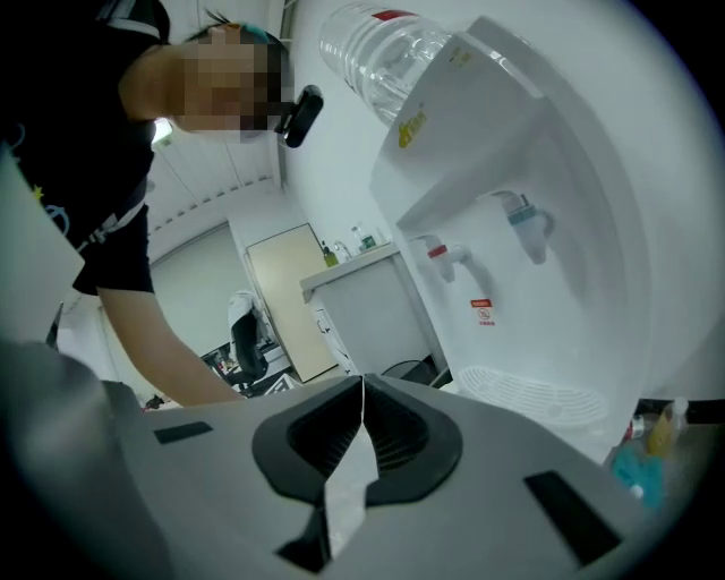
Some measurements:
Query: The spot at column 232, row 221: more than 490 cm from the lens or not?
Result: No.
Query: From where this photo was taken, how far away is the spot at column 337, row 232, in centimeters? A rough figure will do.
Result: I'd say 143 cm.
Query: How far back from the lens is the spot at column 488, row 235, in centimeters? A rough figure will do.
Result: Around 16 cm.
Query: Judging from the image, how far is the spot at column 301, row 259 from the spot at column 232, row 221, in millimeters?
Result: About 1325 mm apart.
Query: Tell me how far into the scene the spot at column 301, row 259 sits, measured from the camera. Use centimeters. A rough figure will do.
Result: Around 194 cm.
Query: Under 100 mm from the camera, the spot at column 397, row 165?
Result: No.
